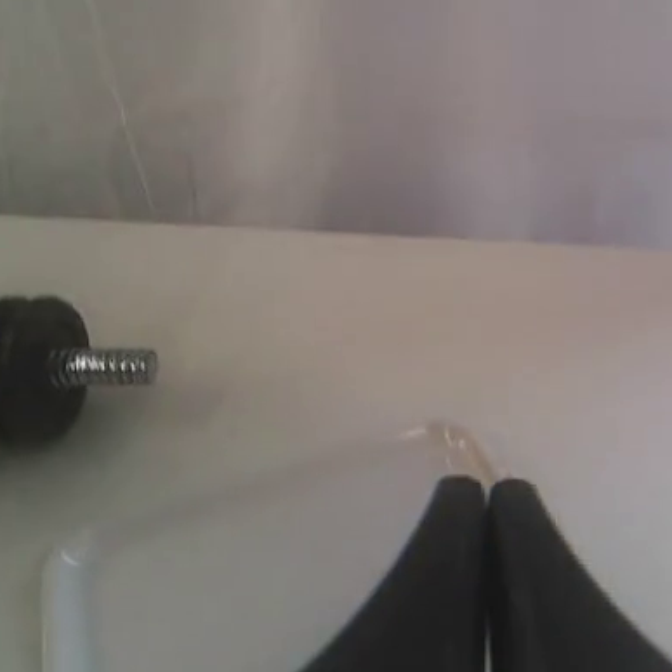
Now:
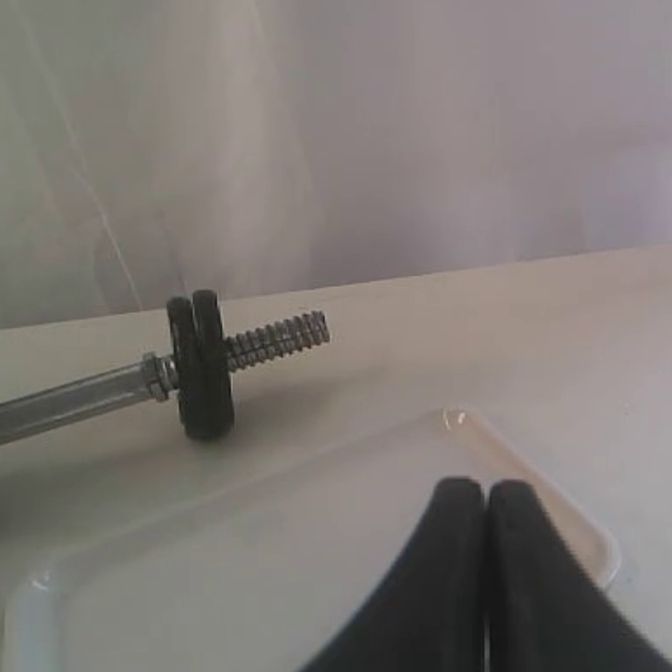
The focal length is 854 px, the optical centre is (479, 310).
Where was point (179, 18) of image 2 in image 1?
out of view
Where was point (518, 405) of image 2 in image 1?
[508, 409]
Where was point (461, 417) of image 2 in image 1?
[453, 412]
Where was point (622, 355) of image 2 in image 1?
[611, 371]
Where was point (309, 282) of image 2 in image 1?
[319, 212]
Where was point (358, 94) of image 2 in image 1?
[398, 47]
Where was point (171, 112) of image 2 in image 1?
[204, 30]
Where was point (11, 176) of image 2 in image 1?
[31, 64]
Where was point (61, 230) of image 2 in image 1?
[77, 123]
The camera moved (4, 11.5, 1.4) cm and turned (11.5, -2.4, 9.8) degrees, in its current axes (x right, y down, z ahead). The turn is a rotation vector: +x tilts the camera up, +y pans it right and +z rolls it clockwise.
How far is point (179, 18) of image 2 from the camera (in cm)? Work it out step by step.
In image 1: out of view, so can't triangulate
Estimated depth ≈ 64.8 cm
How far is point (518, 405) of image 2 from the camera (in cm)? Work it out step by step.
In image 1: (508, 409)
Lens distortion: small
Corrected for the turn = (508, 409) rotated by (-11.5, 2.4, -9.8) degrees = (578, 579)
Disparity in y = 579 - 405 = 174 px
Pixels from centre = 579 - 310 = 269 px
Depth = (focal length * move down - pixels from centre * move ahead) / disparity = (854 * 11.5 - 269 * 1.4) / 174 = (9821 - 376.6) / 174 = 9444.4 / 174 = 54.3 cm
